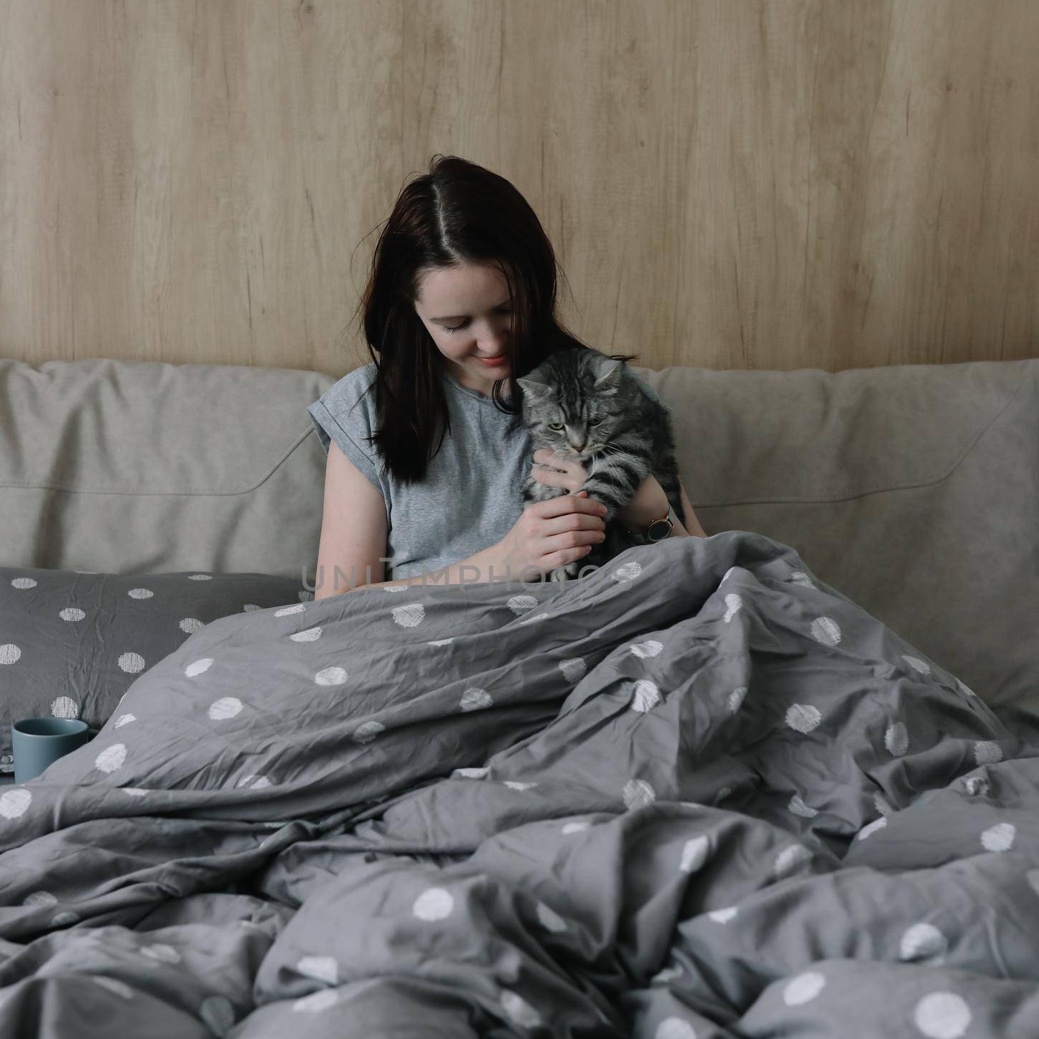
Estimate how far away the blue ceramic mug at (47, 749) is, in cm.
130.3
